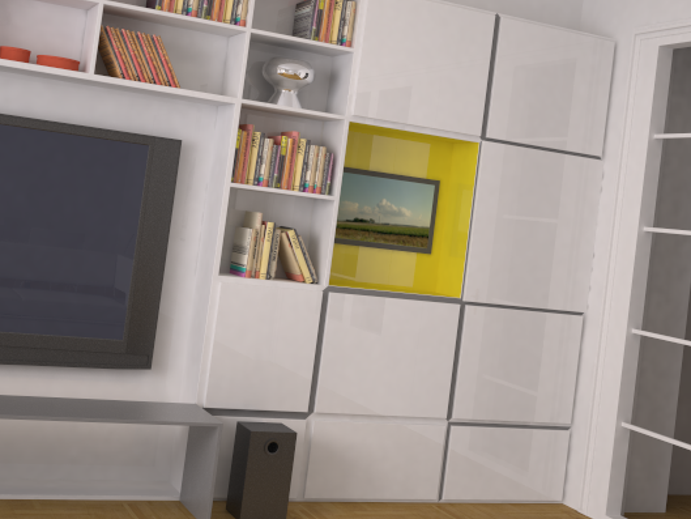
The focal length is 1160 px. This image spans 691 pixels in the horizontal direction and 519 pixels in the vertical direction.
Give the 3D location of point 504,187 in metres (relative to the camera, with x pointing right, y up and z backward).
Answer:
(0.81, 0.37, -5.86)

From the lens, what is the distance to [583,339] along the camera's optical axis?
612cm

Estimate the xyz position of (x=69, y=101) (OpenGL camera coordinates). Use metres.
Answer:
(-1.25, 0.72, -5.32)

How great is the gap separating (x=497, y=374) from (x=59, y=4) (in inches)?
109

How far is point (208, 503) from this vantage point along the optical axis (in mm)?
4969

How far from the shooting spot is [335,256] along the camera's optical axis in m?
5.86

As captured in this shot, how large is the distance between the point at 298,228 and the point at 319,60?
0.84 m

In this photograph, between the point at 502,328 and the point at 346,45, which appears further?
the point at 502,328

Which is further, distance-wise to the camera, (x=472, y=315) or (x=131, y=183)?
(x=472, y=315)

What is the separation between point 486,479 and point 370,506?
67 cm

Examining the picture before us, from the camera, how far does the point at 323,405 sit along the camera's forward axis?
5578mm

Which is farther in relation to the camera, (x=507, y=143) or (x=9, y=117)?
(x=507, y=143)

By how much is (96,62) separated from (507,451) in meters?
2.80

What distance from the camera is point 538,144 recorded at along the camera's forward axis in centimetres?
592

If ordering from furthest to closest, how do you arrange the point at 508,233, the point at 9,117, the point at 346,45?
the point at 508,233 → the point at 346,45 → the point at 9,117

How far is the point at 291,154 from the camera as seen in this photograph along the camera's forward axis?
552cm

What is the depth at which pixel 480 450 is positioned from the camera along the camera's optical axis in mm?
5922

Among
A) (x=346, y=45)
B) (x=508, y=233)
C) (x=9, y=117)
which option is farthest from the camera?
(x=508, y=233)

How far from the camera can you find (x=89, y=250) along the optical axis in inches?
210

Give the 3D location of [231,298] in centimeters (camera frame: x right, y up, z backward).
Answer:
(-52, -18, -537)

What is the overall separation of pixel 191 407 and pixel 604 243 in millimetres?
2288

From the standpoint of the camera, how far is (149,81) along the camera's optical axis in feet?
17.1

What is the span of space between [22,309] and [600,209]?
2.93 metres
